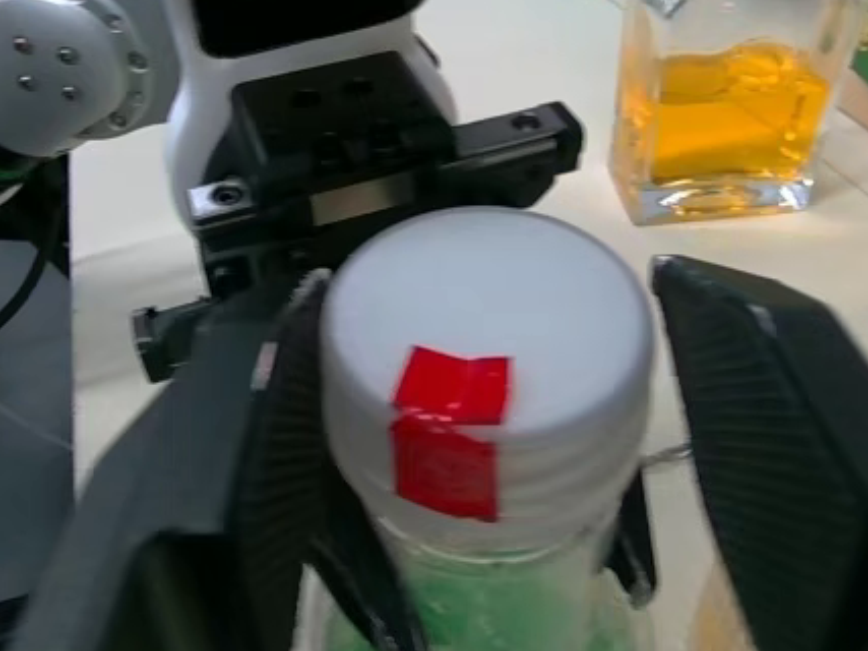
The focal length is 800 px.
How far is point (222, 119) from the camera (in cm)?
14.3
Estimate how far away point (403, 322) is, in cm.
9.1
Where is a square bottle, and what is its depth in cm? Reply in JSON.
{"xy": [730, 76], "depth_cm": 34.9}
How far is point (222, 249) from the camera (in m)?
0.13
